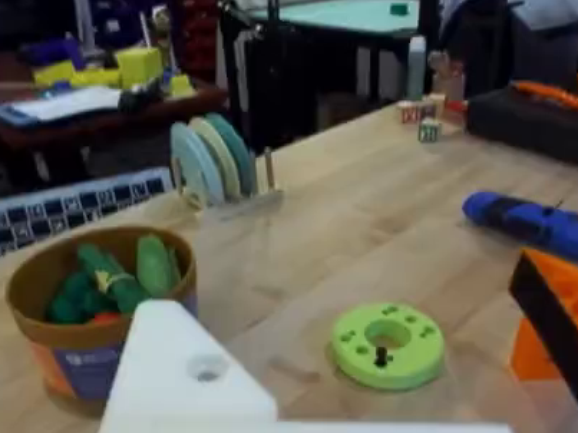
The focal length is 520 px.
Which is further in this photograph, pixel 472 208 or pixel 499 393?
pixel 472 208

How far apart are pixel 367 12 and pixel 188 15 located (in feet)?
5.620

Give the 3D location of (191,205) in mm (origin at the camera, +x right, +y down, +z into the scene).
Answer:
(-130, -14, 693)

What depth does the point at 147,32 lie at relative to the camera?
181.5 cm

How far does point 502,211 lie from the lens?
57.8cm

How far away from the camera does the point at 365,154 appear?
832 mm

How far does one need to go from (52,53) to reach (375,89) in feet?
3.968

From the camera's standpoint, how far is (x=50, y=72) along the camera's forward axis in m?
1.784

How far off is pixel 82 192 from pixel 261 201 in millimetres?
1040

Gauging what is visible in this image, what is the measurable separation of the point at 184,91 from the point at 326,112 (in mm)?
532

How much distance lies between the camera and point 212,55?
11.445ft

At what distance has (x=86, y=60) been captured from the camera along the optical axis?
1.880 m

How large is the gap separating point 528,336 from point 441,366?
0.068 m

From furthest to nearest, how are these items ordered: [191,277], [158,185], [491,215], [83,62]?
[83,62] > [158,185] > [491,215] > [191,277]

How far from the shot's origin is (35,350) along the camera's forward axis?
35.7 cm

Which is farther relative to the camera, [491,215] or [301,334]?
[491,215]

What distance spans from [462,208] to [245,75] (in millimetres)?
1711

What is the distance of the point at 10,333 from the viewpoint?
0.475 meters

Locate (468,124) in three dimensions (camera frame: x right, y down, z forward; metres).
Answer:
(0.296, -0.152, 0.879)

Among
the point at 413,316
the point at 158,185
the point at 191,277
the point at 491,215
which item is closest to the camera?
the point at 191,277

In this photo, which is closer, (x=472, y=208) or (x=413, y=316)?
(x=413, y=316)

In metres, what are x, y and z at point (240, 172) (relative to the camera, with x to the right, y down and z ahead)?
(-0.061, -0.054, 0.648)

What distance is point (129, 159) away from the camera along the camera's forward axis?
5.213 feet
